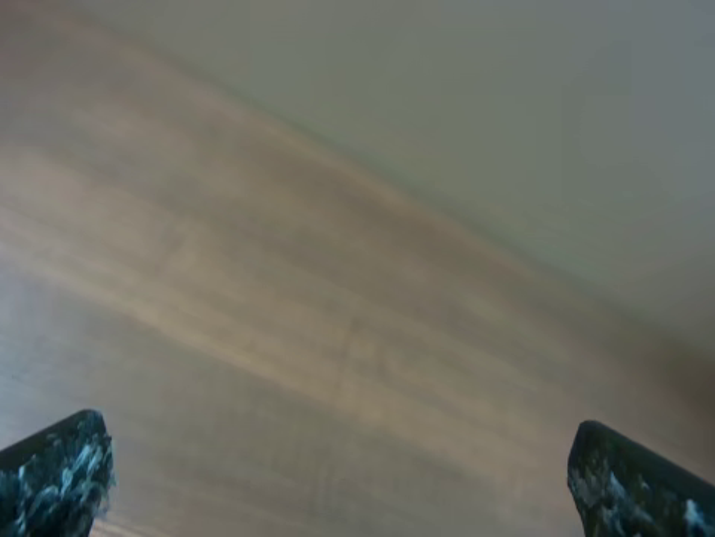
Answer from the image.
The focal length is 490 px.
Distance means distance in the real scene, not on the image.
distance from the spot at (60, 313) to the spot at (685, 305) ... 82.3 centimeters.
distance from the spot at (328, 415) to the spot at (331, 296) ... 12.5 centimeters.
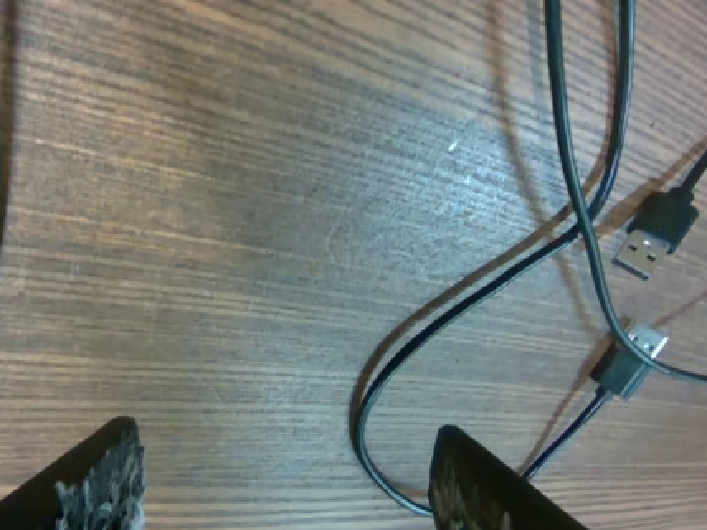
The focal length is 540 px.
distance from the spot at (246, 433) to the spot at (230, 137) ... 8.6 centimeters.
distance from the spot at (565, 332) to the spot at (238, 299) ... 12.7 centimeters.
